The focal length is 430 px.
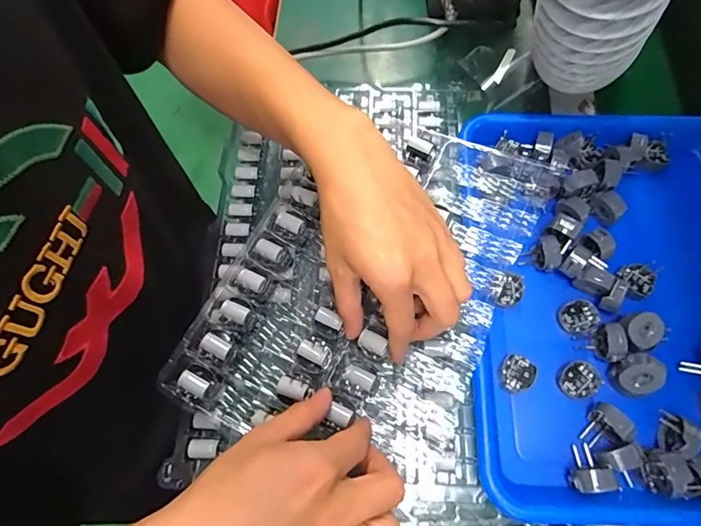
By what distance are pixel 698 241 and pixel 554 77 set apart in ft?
0.637

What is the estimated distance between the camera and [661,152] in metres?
0.401

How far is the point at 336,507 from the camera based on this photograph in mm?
226

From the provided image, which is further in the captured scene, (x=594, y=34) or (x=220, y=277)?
(x=220, y=277)

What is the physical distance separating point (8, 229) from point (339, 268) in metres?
0.175

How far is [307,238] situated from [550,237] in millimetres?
201

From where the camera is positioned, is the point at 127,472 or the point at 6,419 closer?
the point at 6,419

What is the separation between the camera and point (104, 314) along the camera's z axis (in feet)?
0.935

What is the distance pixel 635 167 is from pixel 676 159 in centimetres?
4.2

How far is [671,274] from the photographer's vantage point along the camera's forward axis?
1.260 ft

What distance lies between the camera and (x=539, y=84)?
425 millimetres

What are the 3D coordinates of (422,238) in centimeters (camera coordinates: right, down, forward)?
(4.4, -1.5, 26.3)

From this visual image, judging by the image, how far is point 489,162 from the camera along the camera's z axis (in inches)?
15.23

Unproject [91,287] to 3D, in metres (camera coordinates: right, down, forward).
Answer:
(-0.162, 0.015, 0.272)

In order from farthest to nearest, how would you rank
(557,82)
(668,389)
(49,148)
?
(557,82) → (668,389) → (49,148)

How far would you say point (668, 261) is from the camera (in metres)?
0.390

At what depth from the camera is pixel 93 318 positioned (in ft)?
0.908

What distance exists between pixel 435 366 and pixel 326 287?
0.349 feet

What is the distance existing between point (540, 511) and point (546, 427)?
6.1 cm

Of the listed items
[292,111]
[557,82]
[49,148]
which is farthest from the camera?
[557,82]

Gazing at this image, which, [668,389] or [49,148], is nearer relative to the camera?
[49,148]

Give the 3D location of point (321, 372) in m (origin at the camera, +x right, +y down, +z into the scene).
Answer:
(-0.021, 0.080, 0.315)

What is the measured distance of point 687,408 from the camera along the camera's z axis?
324mm
